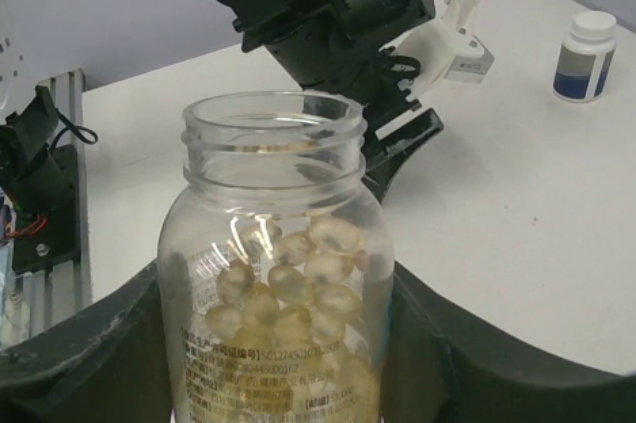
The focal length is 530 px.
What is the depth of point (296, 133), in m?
0.091
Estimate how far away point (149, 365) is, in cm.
10.4
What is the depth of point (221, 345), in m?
0.098
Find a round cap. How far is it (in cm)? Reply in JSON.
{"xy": [594, 26], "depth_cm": 53.1}
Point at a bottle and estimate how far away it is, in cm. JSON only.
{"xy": [277, 250], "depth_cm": 9.5}
